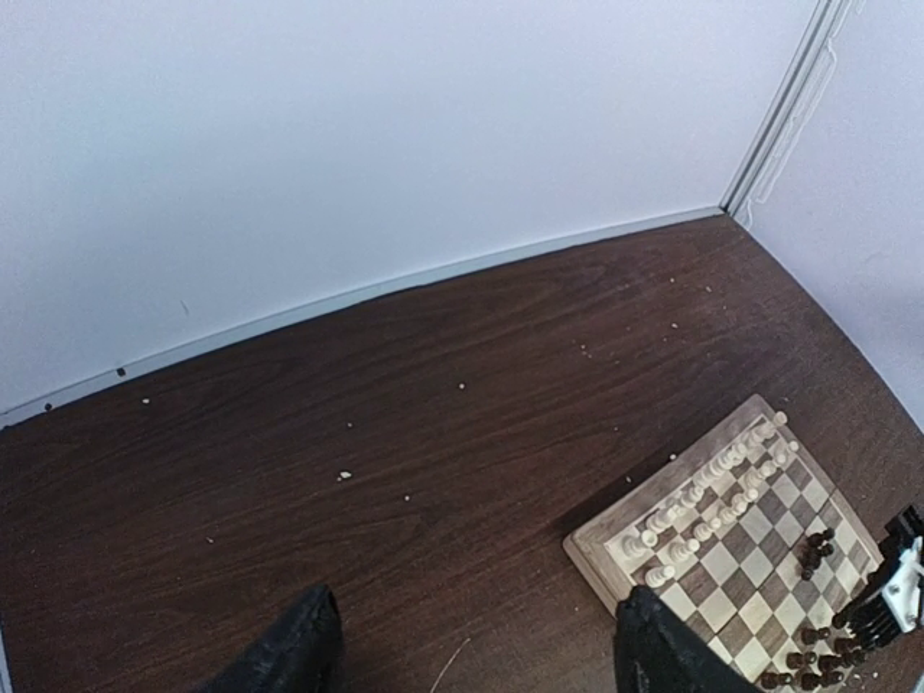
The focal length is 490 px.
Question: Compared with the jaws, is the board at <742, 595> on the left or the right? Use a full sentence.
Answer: From the hand's current position, the board at <742, 595> is to the right.

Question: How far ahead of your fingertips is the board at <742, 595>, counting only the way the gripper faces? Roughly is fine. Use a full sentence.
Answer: The along-axis distance from the fingertips to the board at <742, 595> works out to 0.17 m.

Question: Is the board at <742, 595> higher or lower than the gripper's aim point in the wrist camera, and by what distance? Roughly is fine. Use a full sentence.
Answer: Seen from the wrist camera, the board at <742, 595> sits off the gripper axis vertically, at 0.24 m down.

